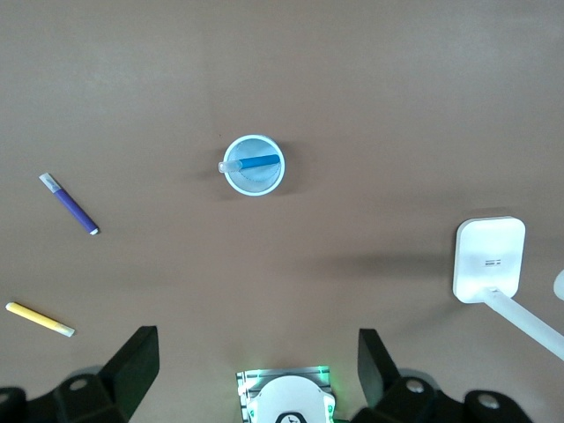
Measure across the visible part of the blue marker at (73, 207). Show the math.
Actual span ≈ 13.5 cm
Edges: (43, 174), (96, 233)
Span in pixels = √((96 − 43)² + (233 − 174)²) = 79 px
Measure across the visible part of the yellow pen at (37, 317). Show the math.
Actual span ≈ 13.4 cm
Edges: (7, 304), (72, 334)
Span in pixels = √((72 − 7)² + (334 − 304)²) = 72 px
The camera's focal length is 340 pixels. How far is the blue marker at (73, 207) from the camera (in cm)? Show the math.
Distance from the camera = focal length × actual span ÷ span in pixels = 340 × 13.5 ÷ 79 = 58.1 cm
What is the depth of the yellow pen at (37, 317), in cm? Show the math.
Distance from the camera = focal length × actual span ÷ span in pixels = 340 × 13.4 ÷ 72 = 63.3 cm
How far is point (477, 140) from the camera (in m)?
0.587
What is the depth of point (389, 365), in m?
0.119
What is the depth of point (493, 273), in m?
0.635
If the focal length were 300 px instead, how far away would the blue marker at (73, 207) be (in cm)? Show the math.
Distance from the camera = focal length × actual span ÷ span in pixels = 300 × 13.5 ÷ 79 = 51.3 cm
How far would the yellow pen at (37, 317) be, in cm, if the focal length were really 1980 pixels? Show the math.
Distance from the camera = focal length × actual span ÷ span in pixels = 1980 × 13.4 ÷ 72 = 368.5 cm
